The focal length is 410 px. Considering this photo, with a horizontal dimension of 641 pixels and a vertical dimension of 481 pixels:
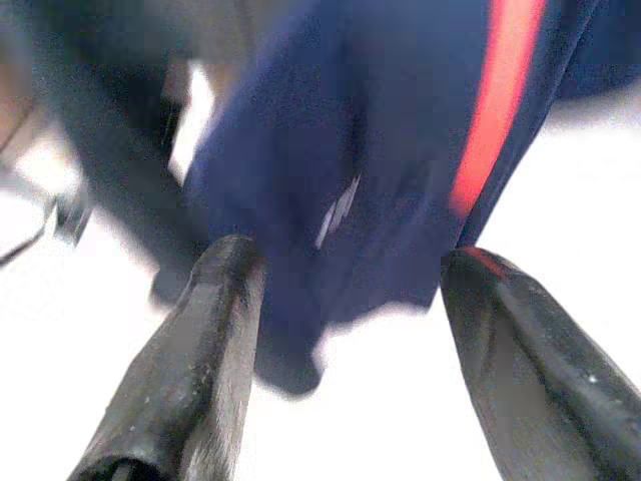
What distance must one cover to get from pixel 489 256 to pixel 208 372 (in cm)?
6.2

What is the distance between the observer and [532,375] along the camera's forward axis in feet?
0.20

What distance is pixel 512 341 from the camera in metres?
0.07

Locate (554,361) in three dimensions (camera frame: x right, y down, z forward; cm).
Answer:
(3.4, 1.8, 5.9)

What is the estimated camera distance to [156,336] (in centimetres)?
6.5

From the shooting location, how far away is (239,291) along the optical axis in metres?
0.07

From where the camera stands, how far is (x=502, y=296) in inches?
2.80

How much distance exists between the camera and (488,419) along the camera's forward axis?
0.255 ft

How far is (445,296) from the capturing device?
104 mm

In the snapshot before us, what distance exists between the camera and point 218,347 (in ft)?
0.20

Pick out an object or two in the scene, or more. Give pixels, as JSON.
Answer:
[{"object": "navy shirt", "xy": [341, 170]}]

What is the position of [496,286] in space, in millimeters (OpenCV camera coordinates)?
(31, 9, 74)
